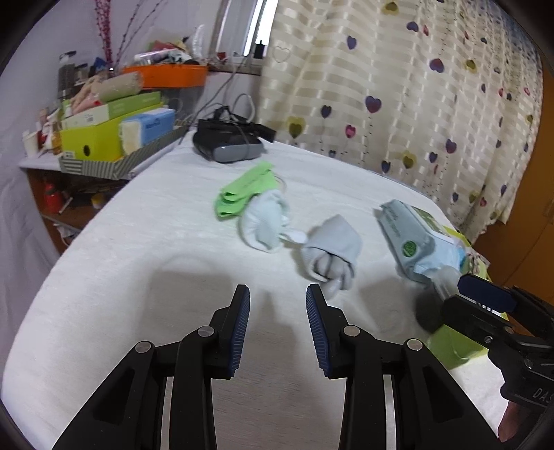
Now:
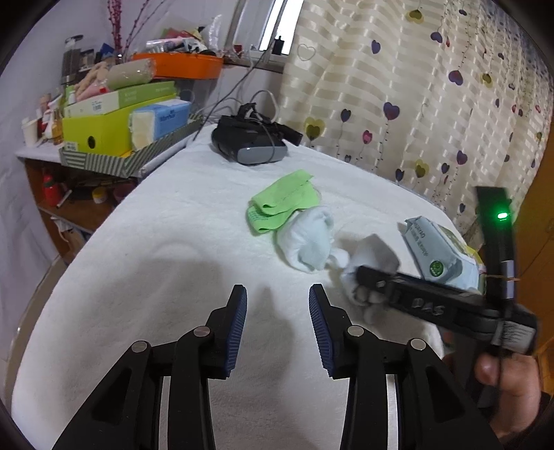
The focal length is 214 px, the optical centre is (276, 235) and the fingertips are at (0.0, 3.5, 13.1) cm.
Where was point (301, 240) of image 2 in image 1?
[254, 219]
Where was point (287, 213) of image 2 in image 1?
[246, 198]
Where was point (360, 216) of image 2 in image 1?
[331, 203]
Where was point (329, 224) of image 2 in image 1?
[284, 206]
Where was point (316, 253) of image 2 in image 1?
[268, 231]
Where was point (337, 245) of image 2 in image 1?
[301, 228]
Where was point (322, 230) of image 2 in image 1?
[274, 209]
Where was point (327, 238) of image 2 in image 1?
[278, 217]
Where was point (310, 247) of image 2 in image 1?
[263, 226]
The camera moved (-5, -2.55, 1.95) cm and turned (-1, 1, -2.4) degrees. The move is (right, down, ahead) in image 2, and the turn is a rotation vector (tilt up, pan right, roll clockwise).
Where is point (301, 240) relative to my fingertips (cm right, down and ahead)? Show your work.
Match in image 1: (254, 219)
Lens distortion: small
Corrected for the turn = (254, 219) rotated by (1, -1, 2.4) degrees = (251, 214)
Shift in x = 251 - 301 = -50 px
Pixels from centre = 251 - 276 = -25 px
Depth = (focal length * move right - pixels from centre * move ahead) / shift = (214 * (-5) - (-25) * 1.95) / (-50) = (-1070 - (-48.75)) / (-50) = -1021.25 / (-50) = 20.4 cm
Right of the camera = (x - centre x) * depth / focal length = (301 - 276) * 20.4 / 214 = 2.4 cm
Down from the camera = (y - centre y) * depth / focal length = (240 - 235) * 20.4 / 214 = 0.5 cm
Offset = (right, down, depth) - fingertips = (2.4, 0.5, 20.4) - (0.0, 3.5, 13.1) = (2.4, -3.0, 7.3) cm
Between the fingers? no
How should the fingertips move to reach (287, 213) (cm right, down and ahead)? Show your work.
Match in image 1: (246, 198)
Lens distortion: small
Corrected for the turn = (246, 198) rotated by (1, -1, 2.4) degrees = (244, 193)
Shift in x = 244 - 287 = -43 px
Pixels from centre = 244 - 276 = -32 px
Depth = (focal length * move right - pixels from centre * move ahead) / shift = (214 * (-5) - (-32) * 1.95) / (-43) = (-1070 - (-62.4)) / (-43) = -1007.6 / (-43) = 23.4 cm
Right of the camera = (x - centre x) * depth / focal length = (287 - 276) * 23.4 / 214 = 1.2 cm
Down from the camera = (y - centre y) * depth / focal length = (213 - 235) * 23.4 / 214 = -2.4 cm
Offset = (right, down, depth) - fingertips = (1.2, -2.4, 23.4) - (0.0, 3.5, 13.1) = (1.2, -5.9, 10.3) cm
Between the fingers? no
